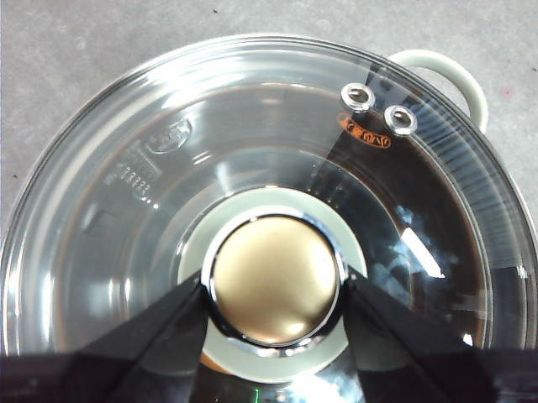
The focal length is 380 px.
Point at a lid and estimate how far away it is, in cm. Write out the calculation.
Location: (224, 128)
Edge pixels: (23, 196), (515, 190)
Apparent size = √((515 − 23)² + (196 − 190)²) = 492 px
Real size ≈ 20.8 cm
Depth = focal length × real size ÷ apparent size = 380 × 20.8 ÷ 492 = 16.1 cm
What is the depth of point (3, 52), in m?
0.352
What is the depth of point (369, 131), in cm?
17.8
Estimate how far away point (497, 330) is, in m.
0.166
